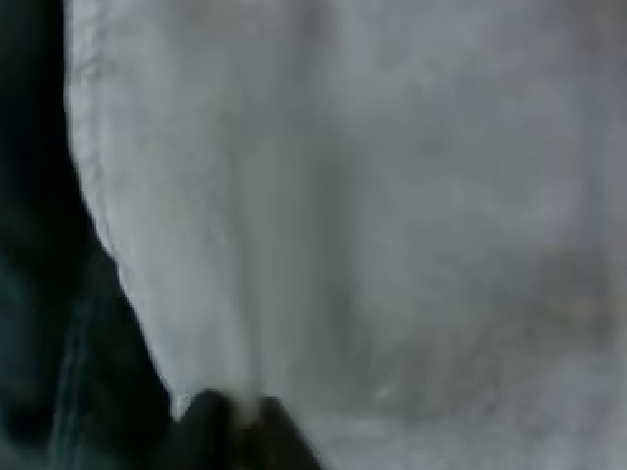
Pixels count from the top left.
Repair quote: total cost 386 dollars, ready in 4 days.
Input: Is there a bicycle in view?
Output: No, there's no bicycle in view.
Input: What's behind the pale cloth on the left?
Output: A dark, blurry area
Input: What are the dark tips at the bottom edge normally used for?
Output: They look like gripper fingertips, which are used for grasping and holding things.
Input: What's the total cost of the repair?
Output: 386 dollars
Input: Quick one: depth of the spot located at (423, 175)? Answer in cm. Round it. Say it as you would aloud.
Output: thirteen centimetres
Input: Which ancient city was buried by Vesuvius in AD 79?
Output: Pompeii was buried when Vesuvius erupted in AD 79.
